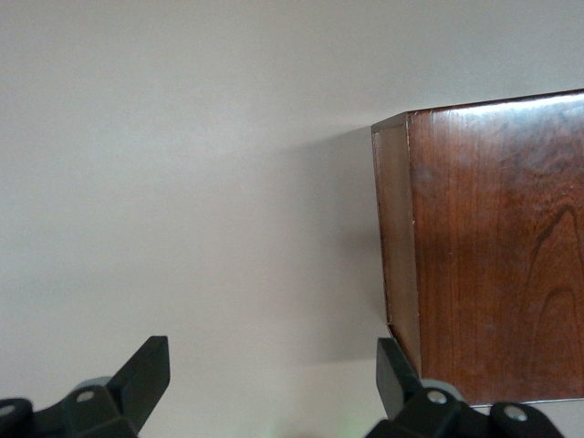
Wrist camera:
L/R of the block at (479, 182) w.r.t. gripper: Right.
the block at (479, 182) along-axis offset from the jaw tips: 0.207m.
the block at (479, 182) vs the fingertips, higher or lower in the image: Higher.
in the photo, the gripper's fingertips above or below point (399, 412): Above.
